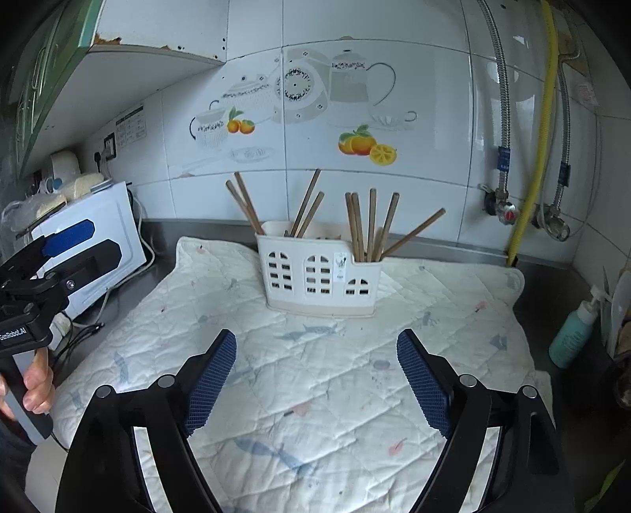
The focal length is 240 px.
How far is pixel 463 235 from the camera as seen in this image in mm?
389

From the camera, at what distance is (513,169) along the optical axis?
293 mm

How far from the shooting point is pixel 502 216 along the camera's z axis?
0.940 feet

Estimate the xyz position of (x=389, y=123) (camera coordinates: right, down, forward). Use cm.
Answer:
(12.3, -23.8, 33.5)

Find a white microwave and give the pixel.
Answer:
[120,223]

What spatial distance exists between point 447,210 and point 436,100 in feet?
0.645

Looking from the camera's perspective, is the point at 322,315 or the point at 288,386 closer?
the point at 288,386

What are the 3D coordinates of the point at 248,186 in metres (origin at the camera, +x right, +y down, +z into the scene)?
(-0.136, -0.168, 0.466)

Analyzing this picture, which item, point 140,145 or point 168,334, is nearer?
point 168,334

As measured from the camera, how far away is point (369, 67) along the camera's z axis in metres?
0.291

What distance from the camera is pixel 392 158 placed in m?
0.365

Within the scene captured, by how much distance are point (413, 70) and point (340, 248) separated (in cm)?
32.7

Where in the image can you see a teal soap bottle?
(572, 336)

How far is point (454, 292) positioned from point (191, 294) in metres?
0.527

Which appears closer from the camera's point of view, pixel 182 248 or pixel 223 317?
pixel 223 317

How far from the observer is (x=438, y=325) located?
0.374 m

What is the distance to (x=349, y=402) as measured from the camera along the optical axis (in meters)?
0.267

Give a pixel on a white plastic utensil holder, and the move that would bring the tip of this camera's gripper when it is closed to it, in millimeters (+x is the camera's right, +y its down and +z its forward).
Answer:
(320, 280), offset (7, -18, 247)

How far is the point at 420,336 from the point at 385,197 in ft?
0.798

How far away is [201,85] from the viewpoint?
366mm

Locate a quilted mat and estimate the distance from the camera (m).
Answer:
(316,375), 0.307 m
